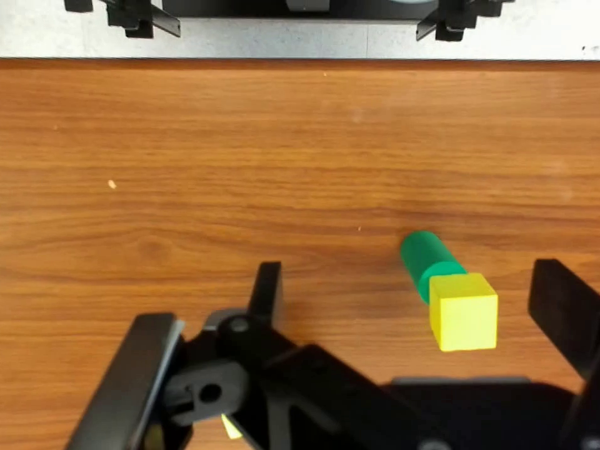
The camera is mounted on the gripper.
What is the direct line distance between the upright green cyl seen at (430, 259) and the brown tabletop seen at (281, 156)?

0.117m.

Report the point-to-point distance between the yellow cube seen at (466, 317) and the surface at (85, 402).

0.291m.

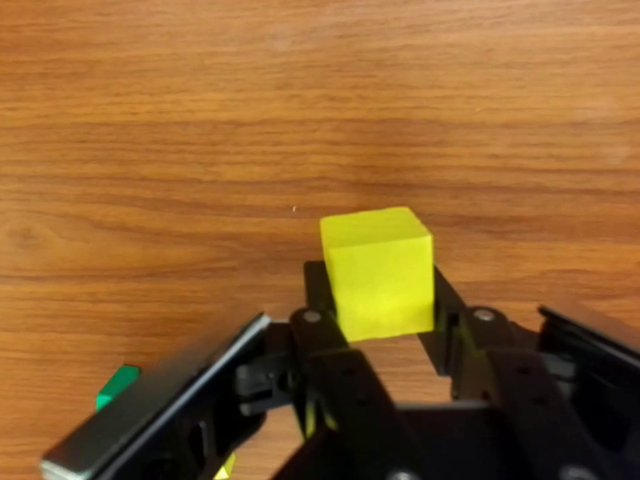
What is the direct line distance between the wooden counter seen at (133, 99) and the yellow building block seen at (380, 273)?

0.157m.

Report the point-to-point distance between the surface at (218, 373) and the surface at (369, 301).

0.057m.

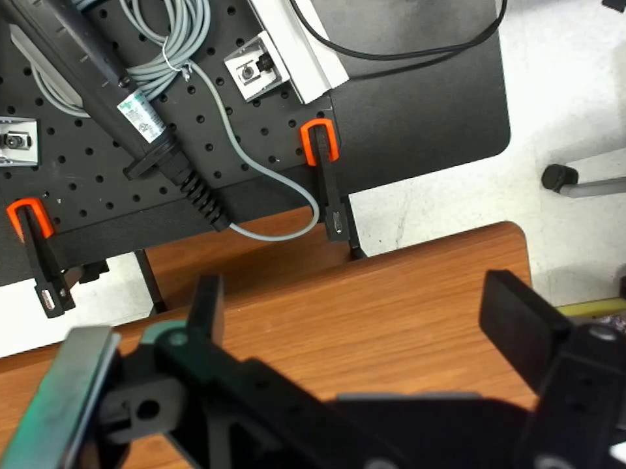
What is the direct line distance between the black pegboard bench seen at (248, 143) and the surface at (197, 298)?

0.301m.

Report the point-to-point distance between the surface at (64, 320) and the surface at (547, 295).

1.215m.

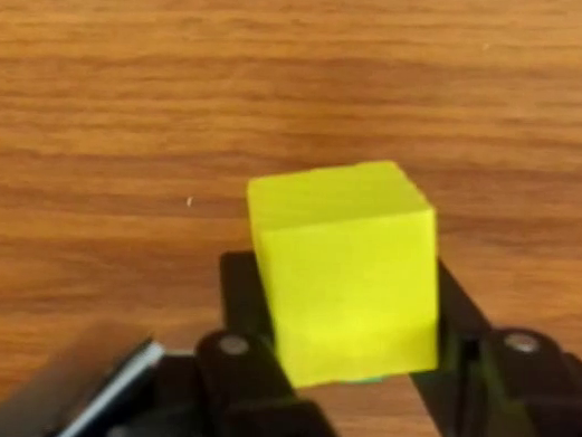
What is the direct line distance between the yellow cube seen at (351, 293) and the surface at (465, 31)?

0.113m.

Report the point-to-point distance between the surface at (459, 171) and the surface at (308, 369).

0.110m.

